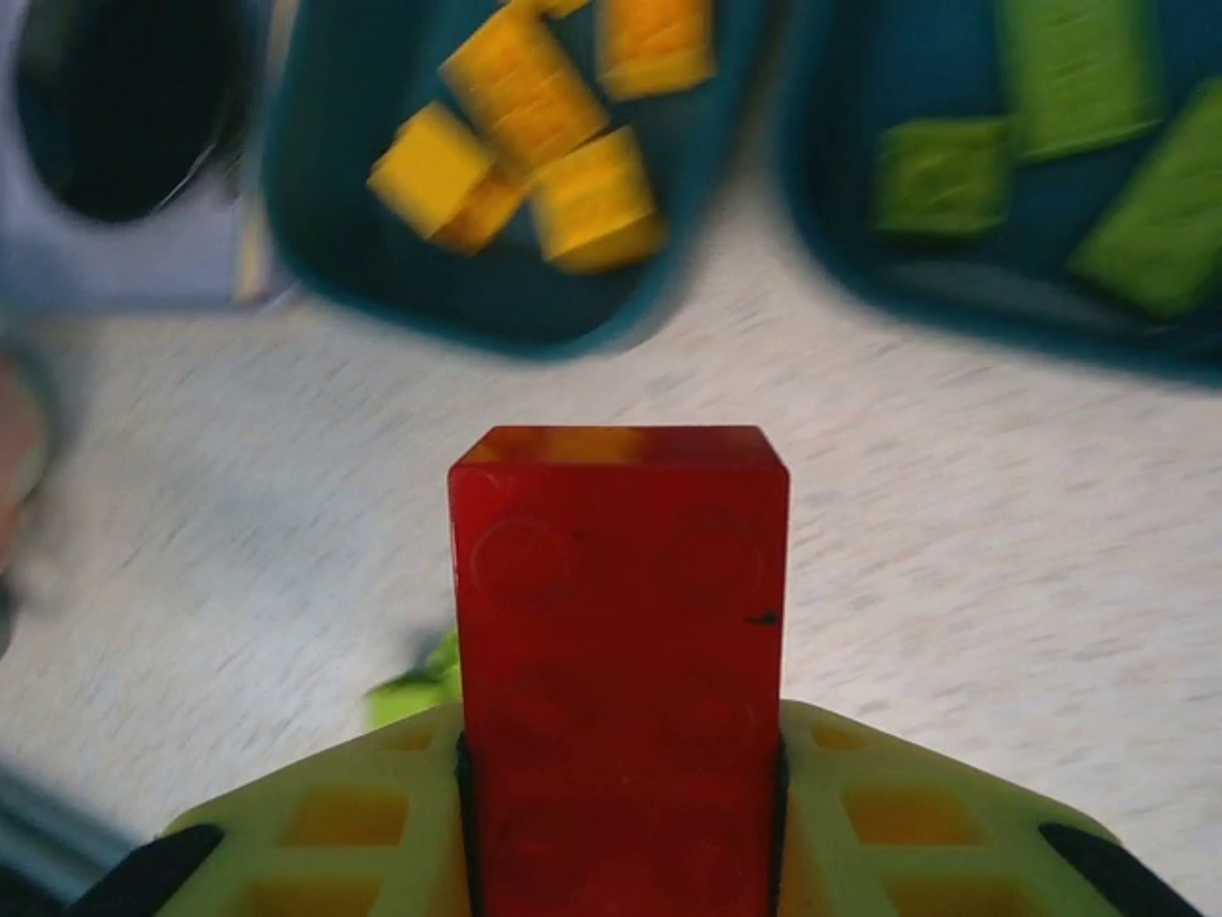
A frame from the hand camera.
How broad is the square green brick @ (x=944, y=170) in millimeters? 40 millimeters
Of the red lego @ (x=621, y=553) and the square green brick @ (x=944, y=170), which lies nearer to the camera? the red lego
